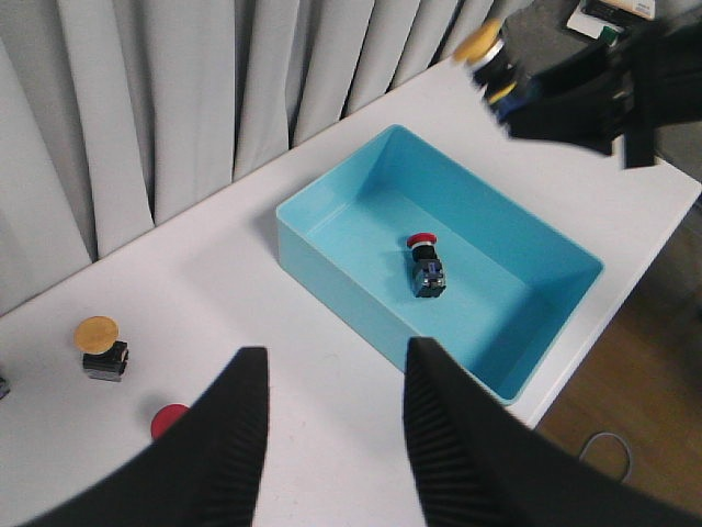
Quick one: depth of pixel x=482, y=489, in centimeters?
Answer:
roughly 7.3cm
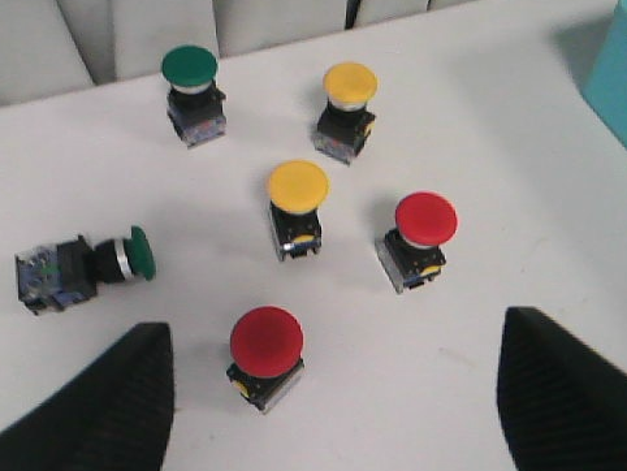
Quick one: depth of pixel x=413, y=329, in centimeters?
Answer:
roughly 43.3cm
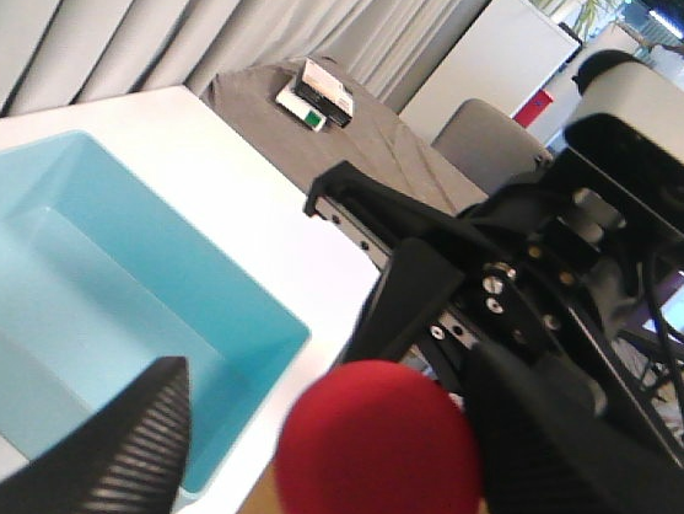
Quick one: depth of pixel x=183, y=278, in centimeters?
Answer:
roughly 65.3cm
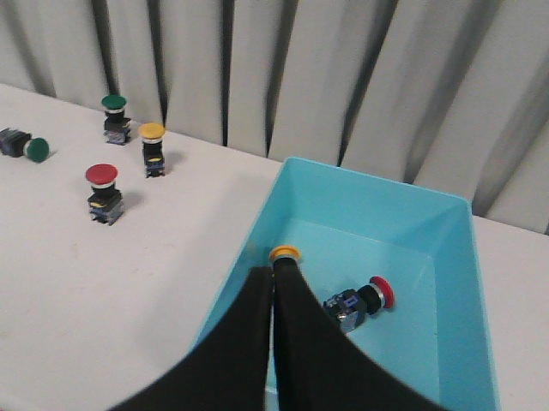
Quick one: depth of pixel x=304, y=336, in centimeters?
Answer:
roughly 7.8cm
